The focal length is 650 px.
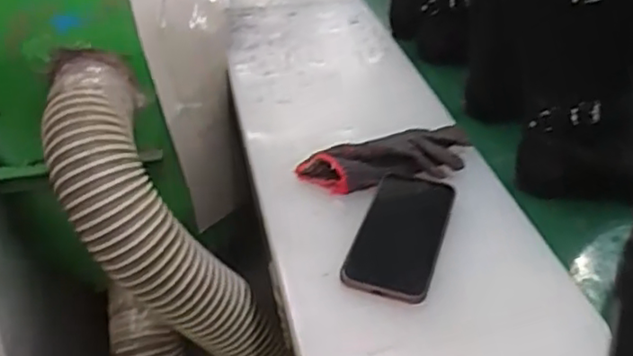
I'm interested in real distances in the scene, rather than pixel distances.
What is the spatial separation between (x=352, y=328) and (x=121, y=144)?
41.6 cm

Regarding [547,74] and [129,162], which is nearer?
[547,74]

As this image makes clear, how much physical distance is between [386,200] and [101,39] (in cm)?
49.6

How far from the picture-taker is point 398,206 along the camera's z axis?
2.013 ft

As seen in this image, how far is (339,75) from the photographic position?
2.881ft

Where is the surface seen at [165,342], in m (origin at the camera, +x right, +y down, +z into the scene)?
(-0.230, 0.251, 0.987)

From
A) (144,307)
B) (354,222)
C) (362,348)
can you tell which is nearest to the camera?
(362,348)

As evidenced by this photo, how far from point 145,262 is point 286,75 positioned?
0.299 m

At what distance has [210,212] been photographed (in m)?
1.057

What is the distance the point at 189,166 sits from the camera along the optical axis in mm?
1003

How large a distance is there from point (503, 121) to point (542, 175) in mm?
108

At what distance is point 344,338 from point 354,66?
488 millimetres

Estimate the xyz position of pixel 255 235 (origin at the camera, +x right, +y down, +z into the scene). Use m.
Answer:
(-0.101, 0.095, 1.075)

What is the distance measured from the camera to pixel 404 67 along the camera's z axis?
0.848 m

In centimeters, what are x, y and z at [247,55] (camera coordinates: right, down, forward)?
(-9.8, -17.6, 92.4)

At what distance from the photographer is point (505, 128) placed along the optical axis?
2.569ft

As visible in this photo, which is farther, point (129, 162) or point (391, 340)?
point (129, 162)

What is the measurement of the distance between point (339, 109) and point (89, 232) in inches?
13.22

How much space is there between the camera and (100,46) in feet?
2.927

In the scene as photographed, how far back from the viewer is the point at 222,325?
0.889 meters

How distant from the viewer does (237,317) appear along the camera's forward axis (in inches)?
35.20

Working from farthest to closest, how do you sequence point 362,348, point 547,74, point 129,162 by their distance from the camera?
1. point 129,162
2. point 547,74
3. point 362,348

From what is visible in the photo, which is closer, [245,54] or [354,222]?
[354,222]
